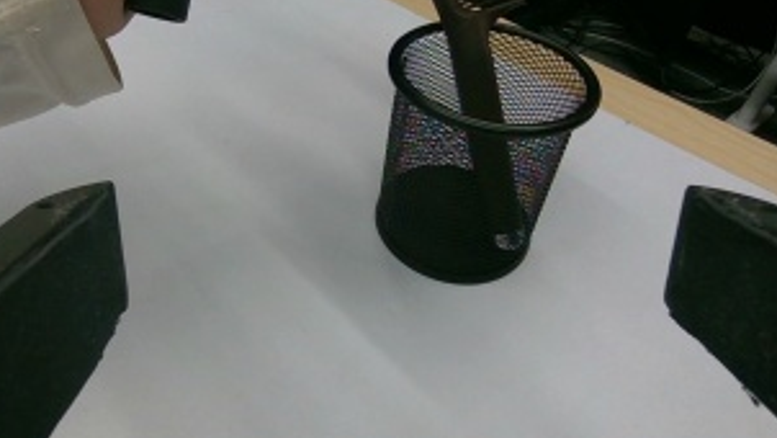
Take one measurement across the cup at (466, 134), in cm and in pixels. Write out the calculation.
Real size ≈ 12.5 cm
Edge pixels: (405, 263), (518, 28)
Size in the image = √((518 - 405)² + (263 - 28)²) = 261 px
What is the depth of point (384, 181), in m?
0.281
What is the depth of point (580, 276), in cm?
28.2
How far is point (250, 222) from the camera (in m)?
0.297
